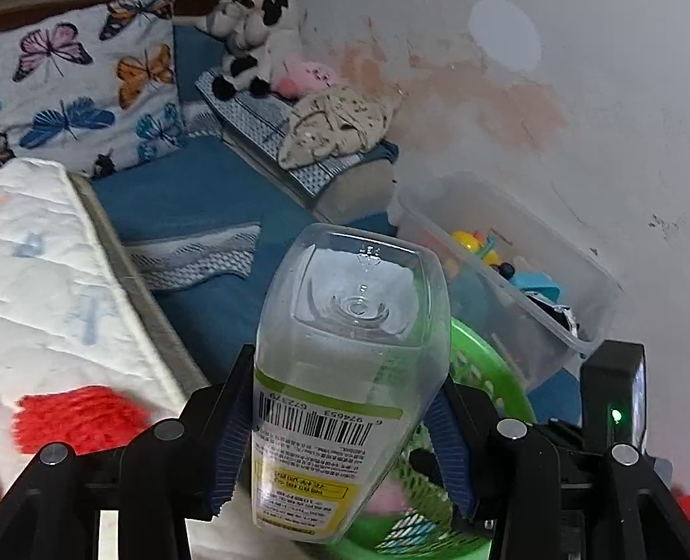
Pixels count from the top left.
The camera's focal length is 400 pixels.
How much distance separates the camera from pixel (565,160)? Answer in a sentence.
Answer: Pixel (565,160) is at a depth of 735 millimetres.
How much distance separates the camera from pixel (174,122)? Answer in a sentence.
Answer: Pixel (174,122) is at a depth of 1056 millimetres.
How much distance separates the camera from pixel (486,454)? Answer in a sentence.
Answer: Pixel (486,454) is at a depth of 75 millimetres.
How much distance separates the camera from pixel (238,27)? Answer in a sentence.
Answer: Pixel (238,27) is at a depth of 1046 millimetres.
How much distance separates the camera from pixel (323,2)? Answer in a sentence.
Answer: Pixel (323,2) is at a depth of 1012 millimetres.
How much distance separates the camera from pixel (53,237)? Answer in a sentence.
Answer: Pixel (53,237) is at a depth of 329 millimetres.
